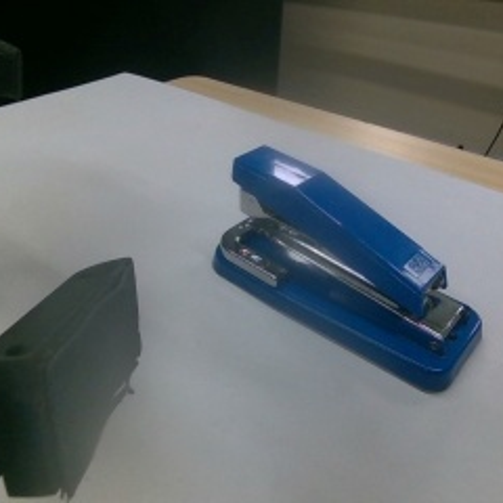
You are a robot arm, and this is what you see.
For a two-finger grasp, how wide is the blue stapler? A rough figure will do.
Edge to edge, the blue stapler spans 59 millimetres.

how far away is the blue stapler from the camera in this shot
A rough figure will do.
The camera is separated from the blue stapler by 215 millimetres.

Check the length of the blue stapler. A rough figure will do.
In the real world, the longest dimension of the blue stapler is about 127 millimetres.

